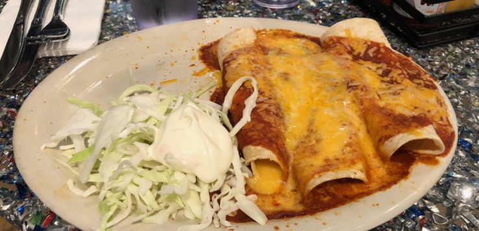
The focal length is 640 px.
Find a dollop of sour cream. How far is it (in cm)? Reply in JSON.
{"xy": [195, 144], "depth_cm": 40.9}
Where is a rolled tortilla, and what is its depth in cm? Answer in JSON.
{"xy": [263, 116], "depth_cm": 44.2}
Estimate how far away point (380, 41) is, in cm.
52.2
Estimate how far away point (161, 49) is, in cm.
54.6
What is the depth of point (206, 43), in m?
0.556
